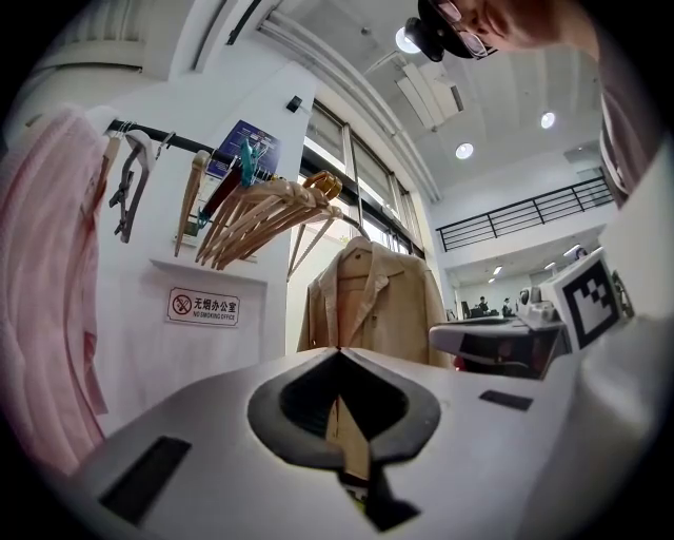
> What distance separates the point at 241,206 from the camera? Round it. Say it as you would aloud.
Thirty-three centimetres.
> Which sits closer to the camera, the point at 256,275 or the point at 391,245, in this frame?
The point at 256,275.
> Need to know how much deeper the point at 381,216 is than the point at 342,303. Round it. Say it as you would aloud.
One hundred fifty-two centimetres.
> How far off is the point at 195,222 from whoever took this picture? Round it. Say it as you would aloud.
Forty-three centimetres.
